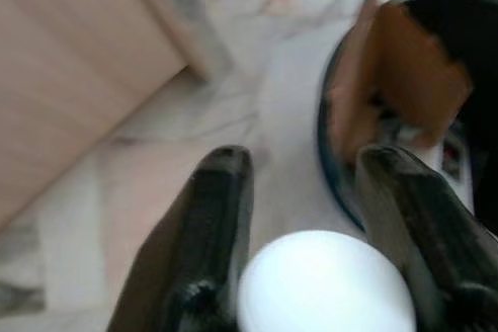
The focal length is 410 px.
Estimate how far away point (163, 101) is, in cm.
79.0
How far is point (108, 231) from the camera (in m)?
0.732
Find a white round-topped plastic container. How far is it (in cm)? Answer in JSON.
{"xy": [326, 302], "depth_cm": 6.1}
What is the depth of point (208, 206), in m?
0.064
